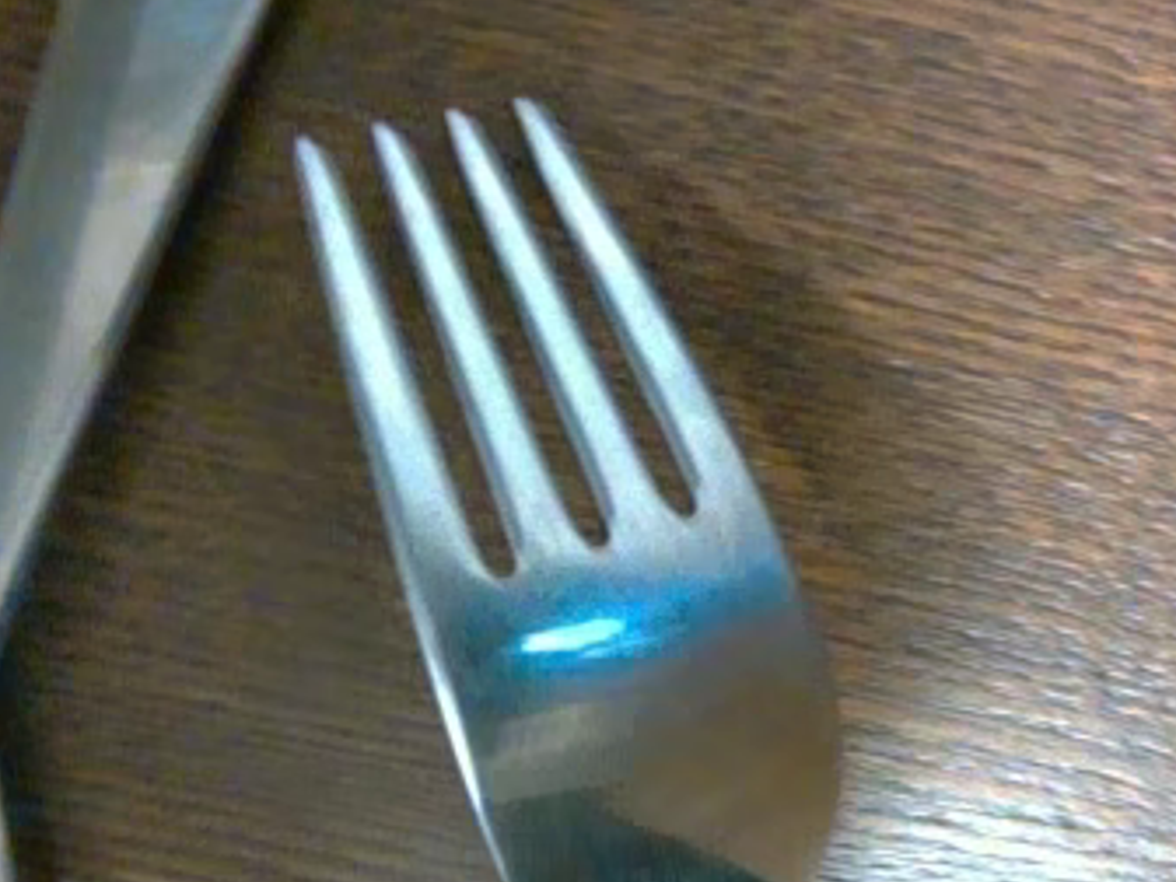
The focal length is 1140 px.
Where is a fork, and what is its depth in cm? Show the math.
Pixel: (624, 652)
Endpoints: (450, 729), (805, 609)
Size in the image = sqrt((805 - 450)^2 + (729 - 609)^2) = 375 px
Physical size: about 3.0 cm
Distance from the camera = focal length * physical size / size in the image = 1140 * 3.0 / 375 = 9.1 cm
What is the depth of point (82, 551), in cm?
9.0
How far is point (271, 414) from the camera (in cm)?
8.9
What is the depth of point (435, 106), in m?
0.09
